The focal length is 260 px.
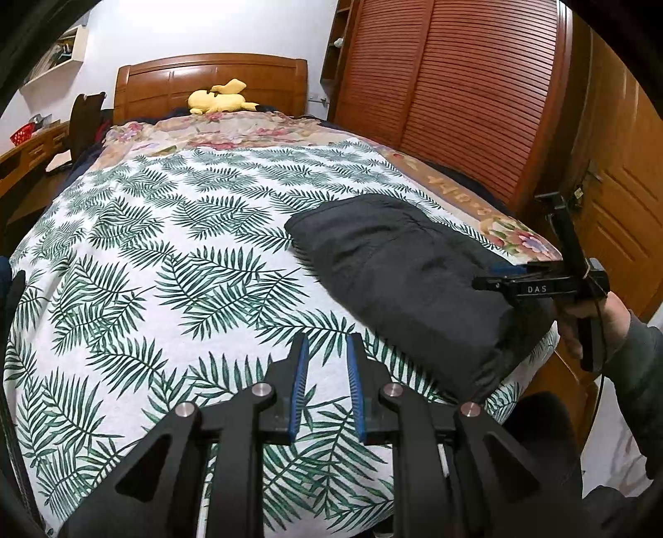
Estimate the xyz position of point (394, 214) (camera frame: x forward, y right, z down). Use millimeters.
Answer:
(342, 90, -85)

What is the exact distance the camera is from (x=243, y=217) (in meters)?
0.448

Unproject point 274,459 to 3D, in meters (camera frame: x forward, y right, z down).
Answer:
(0.152, -0.042, 0.140)

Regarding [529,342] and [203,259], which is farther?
[203,259]

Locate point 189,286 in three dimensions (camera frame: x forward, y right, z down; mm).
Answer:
(290, -179, 14)

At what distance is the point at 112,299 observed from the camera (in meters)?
0.244

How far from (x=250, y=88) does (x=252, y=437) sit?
1.996 metres

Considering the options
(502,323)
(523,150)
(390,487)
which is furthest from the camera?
(523,150)

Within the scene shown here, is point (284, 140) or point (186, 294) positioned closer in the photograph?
point (186, 294)

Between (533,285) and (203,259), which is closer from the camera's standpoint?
(533,285)

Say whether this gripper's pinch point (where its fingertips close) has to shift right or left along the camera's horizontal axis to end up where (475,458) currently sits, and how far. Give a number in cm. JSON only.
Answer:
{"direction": "right", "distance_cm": 4.0}

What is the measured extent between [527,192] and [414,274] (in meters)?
0.803

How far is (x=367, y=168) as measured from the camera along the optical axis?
0.789 metres

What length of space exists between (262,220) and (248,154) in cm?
47.4

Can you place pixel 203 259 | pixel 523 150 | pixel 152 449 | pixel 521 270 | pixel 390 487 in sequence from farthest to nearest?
pixel 523 150 → pixel 203 259 → pixel 521 270 → pixel 390 487 → pixel 152 449

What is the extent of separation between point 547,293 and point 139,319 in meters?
0.435

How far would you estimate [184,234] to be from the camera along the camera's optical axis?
0.376 meters

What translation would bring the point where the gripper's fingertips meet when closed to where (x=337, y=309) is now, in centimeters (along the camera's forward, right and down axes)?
(17.2, 0.9, 0.6)

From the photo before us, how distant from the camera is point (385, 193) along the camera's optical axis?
650 millimetres

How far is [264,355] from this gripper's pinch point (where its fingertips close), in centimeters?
12.8

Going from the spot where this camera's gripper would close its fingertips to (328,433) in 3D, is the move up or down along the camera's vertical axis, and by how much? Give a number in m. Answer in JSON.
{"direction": "down", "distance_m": 0.094}

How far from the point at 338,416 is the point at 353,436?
0.074 ft

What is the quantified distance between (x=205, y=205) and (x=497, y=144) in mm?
997

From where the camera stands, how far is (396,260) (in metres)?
0.285

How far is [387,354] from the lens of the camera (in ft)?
0.831

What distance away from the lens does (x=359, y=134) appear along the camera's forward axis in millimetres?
1403

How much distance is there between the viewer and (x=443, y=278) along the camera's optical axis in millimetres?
264
